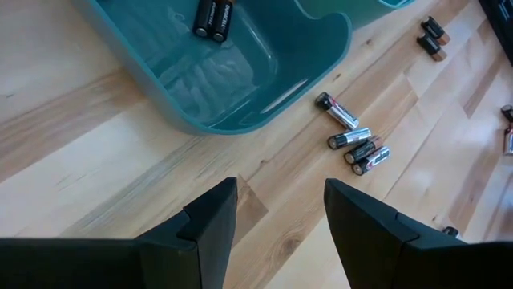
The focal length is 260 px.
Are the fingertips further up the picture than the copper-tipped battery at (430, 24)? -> No.
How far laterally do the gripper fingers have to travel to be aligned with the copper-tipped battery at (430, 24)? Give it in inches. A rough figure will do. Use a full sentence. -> The lateral move that lines the hand up with the copper-tipped battery at (430, 24) is 9 in to the right.
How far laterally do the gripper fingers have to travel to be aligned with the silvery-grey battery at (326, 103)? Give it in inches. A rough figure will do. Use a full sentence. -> The lateral move that lines the hand up with the silvery-grey battery at (326, 103) is 2 in to the right.
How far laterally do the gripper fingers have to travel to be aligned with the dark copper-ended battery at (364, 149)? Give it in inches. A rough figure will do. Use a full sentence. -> The lateral move that lines the hand up with the dark copper-ended battery at (364, 149) is 4 in to the right.
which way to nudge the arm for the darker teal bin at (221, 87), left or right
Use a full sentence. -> Horizontally, the darker teal bin at (221, 87) is offset from the gripper to the left.
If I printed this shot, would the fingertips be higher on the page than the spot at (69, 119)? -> No.
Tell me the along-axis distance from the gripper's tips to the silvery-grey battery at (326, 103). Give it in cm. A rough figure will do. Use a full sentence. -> The approach-axis offset between the TCP and the silvery-grey battery at (326, 103) is 16 cm.
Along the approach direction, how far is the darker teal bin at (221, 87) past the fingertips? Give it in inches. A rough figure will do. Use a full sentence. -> Along the gripper's pointing direction, the darker teal bin at (221, 87) lies ahead of the fingertips by 5 in.
